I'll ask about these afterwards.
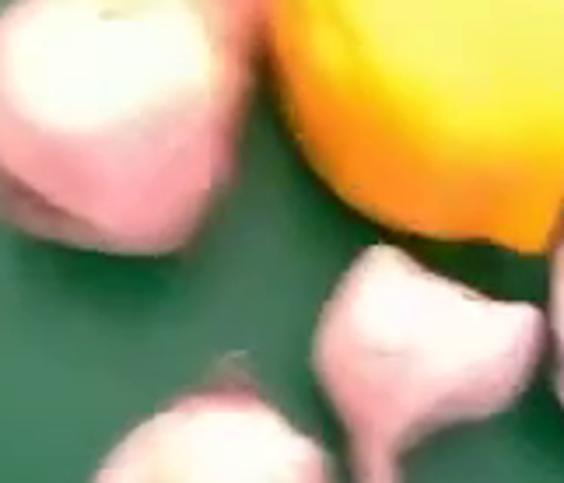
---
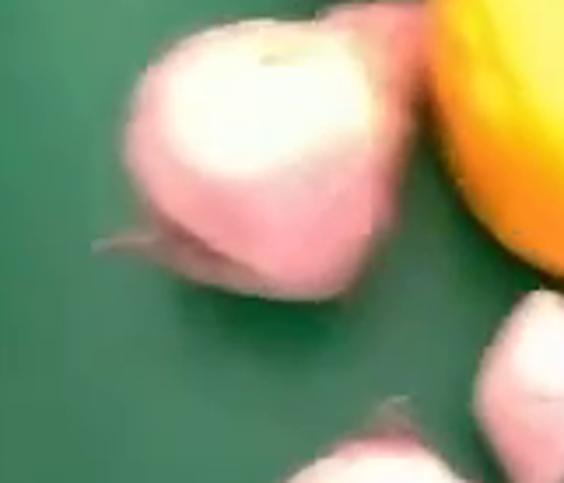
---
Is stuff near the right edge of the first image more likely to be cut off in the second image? Yes.
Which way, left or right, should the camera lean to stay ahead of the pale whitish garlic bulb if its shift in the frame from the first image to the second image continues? Right.
